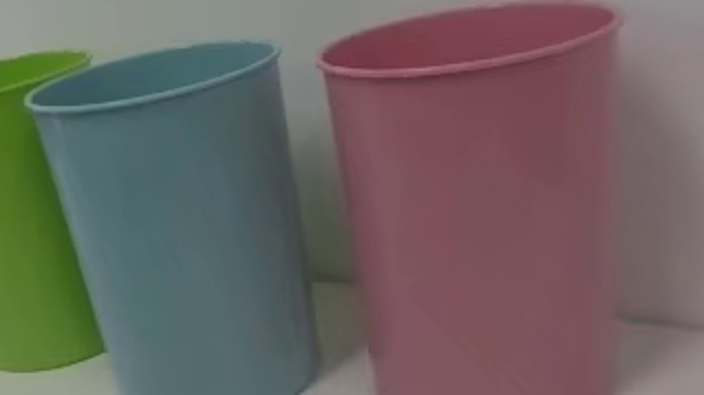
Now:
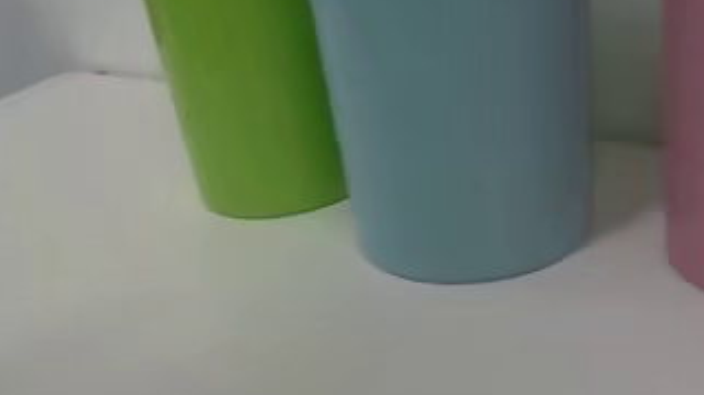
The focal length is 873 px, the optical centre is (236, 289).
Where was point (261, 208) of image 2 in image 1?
[32, 362]
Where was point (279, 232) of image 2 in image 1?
[48, 385]
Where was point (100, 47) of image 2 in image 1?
out of view
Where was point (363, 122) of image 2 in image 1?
[108, 291]
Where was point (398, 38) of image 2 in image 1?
[129, 223]
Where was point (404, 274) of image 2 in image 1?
out of view
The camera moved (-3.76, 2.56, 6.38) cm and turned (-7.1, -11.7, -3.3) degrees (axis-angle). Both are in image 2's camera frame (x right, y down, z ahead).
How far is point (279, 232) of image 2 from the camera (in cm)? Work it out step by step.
Same point in image 1: (48, 385)
Lens distortion: small
Corrected for the turn = (48, 385) rotated by (7.1, 11.7, 3.3) degrees = (228, 270)
Disparity in x = 228 - 279 = -51 px
Pixels from centre = 228 - 236 = -8 px
Depth = (focal length * move right - pixels from centre * move ahead) / disparity = (873 * (-3.76) - (-8) * 6.38) / (-51) = (-3282.48 - (-51.04)) / (-51) = -3231.44 / (-51) = 63.4 cm
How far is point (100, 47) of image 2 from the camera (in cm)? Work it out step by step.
Same point in image 1: out of view, so can't triangulate
Depth by eye ≈ 112.7 cm
